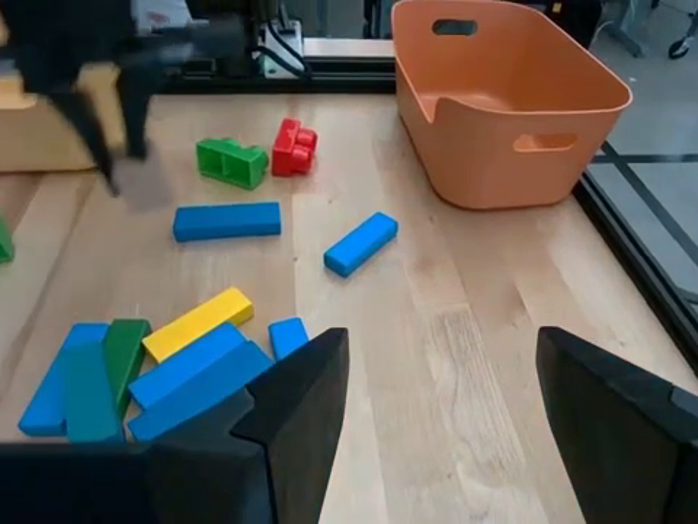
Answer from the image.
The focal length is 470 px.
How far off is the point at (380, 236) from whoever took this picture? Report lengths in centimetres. 41.8 centimetres
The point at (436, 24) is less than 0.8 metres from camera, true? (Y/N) Y
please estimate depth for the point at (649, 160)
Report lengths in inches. 79.8 inches
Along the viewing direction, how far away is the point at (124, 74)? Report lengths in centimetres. 30.3 centimetres
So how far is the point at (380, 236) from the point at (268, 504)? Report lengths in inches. 14.3 inches
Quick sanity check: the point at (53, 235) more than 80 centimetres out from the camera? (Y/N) N
